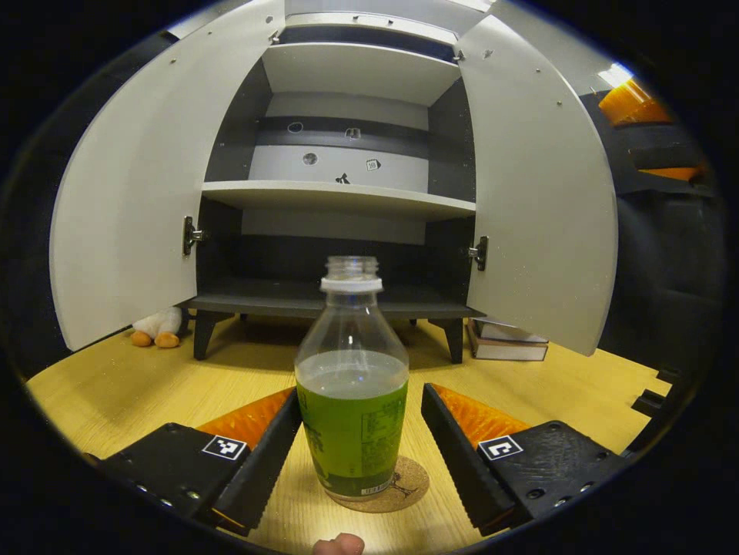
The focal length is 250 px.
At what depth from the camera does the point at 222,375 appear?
30.5cm

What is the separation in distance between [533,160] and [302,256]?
19.74 inches

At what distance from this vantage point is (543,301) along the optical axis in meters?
0.238

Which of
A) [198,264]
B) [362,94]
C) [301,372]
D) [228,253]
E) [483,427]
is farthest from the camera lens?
[362,94]

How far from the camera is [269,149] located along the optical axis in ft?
1.663

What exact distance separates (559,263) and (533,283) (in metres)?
0.047

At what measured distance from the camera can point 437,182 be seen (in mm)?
535

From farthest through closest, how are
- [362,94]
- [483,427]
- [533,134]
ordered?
[362,94] → [533,134] → [483,427]

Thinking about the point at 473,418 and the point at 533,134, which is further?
the point at 533,134

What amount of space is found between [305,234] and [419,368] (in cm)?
40.1

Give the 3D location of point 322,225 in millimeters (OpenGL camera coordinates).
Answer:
(-106, 135, -544)

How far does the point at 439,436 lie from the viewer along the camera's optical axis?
98 mm

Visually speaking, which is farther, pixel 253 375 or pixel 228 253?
pixel 228 253

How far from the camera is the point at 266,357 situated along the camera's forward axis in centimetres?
39.0

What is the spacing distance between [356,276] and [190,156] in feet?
1.004

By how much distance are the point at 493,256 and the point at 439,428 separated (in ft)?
0.993

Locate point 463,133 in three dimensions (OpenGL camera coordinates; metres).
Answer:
(0.194, 0.333, -0.396)

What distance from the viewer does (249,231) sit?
51.2 centimetres

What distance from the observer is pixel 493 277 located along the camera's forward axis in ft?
1.086

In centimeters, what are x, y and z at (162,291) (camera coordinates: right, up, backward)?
(-24.0, -1.8, -20.9)

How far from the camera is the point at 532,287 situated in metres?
0.257

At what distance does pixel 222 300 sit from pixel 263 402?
10.07 inches
